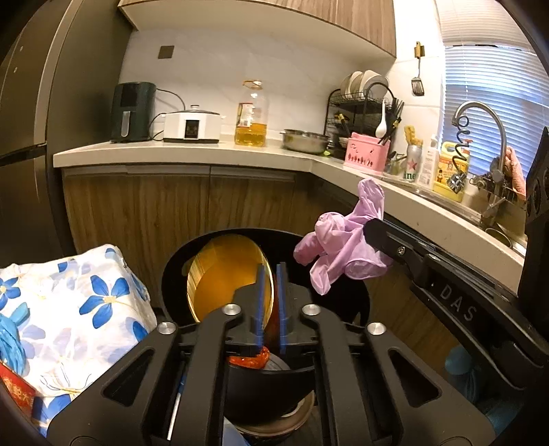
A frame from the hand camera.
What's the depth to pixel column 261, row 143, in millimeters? roughly 982 mm
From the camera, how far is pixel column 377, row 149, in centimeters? roughly 63 cm
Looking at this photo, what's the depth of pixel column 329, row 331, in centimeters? roughly 7 cm
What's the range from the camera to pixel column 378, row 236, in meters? roughly 0.13 m
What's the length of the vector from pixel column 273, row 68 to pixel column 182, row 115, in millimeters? roughly 668 mm
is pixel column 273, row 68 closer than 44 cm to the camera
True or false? false
